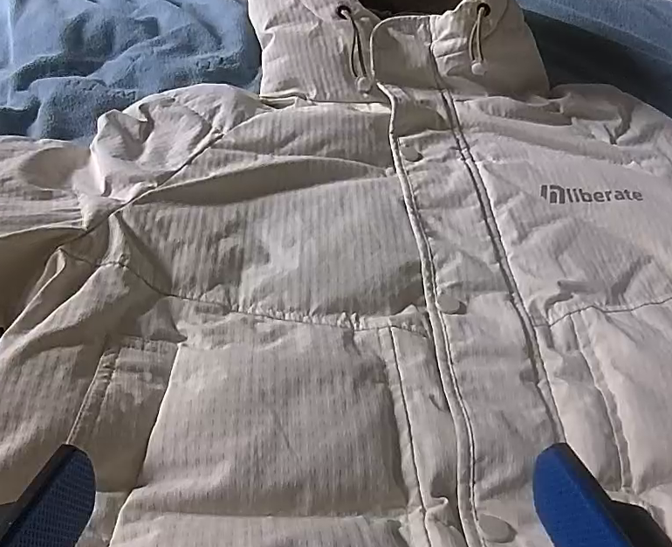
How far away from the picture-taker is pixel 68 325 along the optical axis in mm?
237

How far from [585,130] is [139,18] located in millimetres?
513

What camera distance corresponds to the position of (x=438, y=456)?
219 millimetres

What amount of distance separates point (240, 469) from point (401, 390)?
0.288ft

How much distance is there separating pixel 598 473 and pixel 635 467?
0.022 m

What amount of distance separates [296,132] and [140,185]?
0.122 m

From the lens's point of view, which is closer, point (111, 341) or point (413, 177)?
point (111, 341)

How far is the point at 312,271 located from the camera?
1.010ft

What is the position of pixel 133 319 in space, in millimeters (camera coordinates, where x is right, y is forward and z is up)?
(-104, 264, -23)

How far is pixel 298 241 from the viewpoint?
0.326m

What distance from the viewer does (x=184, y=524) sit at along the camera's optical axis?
175mm

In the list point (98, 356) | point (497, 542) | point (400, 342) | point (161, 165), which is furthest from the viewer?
point (161, 165)

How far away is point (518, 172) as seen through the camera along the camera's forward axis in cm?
38.1

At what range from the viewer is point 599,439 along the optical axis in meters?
0.227

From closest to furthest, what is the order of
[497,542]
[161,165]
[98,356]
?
[497,542], [98,356], [161,165]

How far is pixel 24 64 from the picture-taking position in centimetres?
51.0

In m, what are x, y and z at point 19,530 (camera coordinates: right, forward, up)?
(-0.053, 0.072, -0.043)

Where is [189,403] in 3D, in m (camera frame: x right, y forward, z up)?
(-0.063, 0.224, -0.056)

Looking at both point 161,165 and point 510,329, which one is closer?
point 510,329

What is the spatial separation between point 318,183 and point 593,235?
0.193 m

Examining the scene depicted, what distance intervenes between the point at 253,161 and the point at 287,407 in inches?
7.83

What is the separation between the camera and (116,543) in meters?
0.166

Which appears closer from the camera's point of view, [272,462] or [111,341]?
[272,462]
